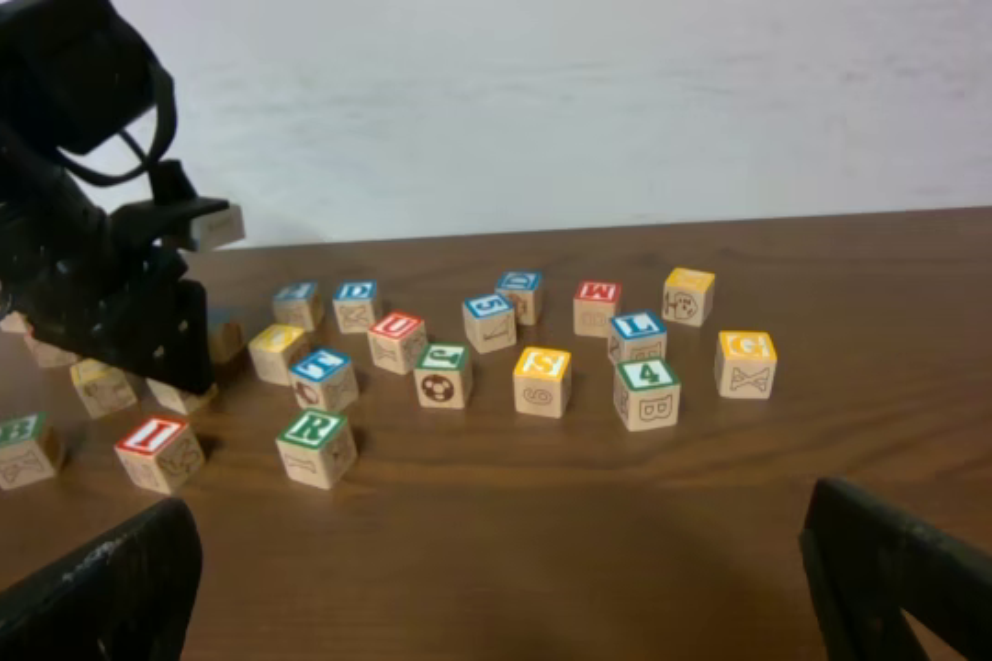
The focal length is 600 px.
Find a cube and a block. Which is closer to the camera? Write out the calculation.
Cube: pixel (744, 357), depth ≈ 35.5 cm
Block: pixel (316, 443), depth ≈ 31.9 cm
Comparison: 31.9 < 35.5
Closer to the camera: block
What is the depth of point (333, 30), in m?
0.527
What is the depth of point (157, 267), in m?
0.338
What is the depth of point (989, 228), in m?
0.532
